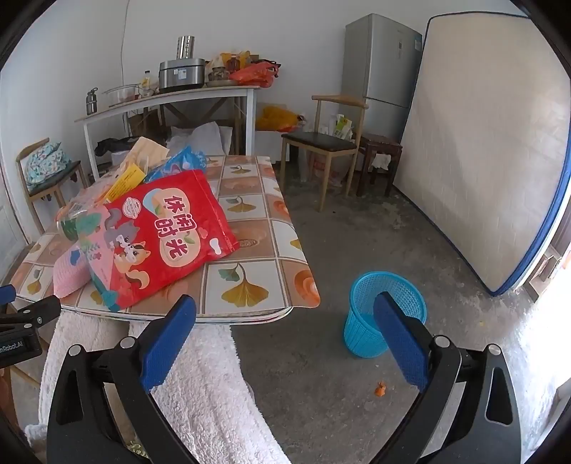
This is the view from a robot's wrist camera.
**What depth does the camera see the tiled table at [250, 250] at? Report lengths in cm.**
31.0 cm

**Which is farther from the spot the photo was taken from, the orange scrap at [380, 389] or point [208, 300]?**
The orange scrap at [380, 389]

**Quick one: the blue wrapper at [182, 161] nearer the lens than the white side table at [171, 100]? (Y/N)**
Y

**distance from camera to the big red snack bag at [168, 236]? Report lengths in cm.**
25.0 cm

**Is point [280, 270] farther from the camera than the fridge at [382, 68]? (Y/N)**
N

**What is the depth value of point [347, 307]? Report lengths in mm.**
804 mm

